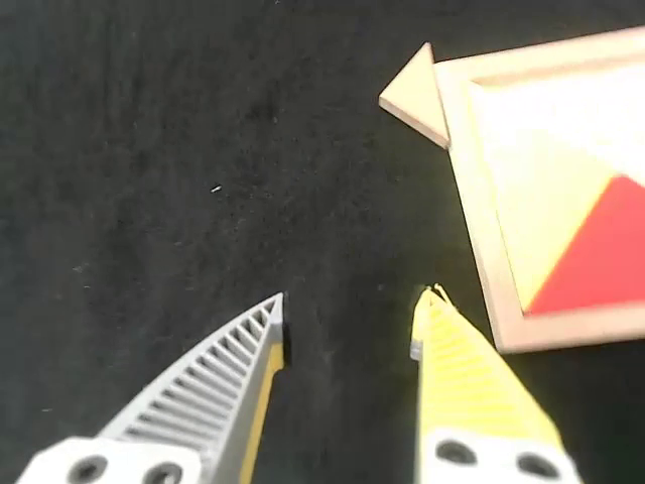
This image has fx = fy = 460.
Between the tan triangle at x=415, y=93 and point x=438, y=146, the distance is one inch.
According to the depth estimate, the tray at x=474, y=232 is seven inches from the camera.
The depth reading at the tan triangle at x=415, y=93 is eight inches.
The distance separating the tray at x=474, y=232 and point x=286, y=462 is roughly four inches.
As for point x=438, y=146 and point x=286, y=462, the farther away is point x=438, y=146.
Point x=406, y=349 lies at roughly seven inches from the camera.
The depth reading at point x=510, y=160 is seven inches.
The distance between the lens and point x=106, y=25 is nine inches.
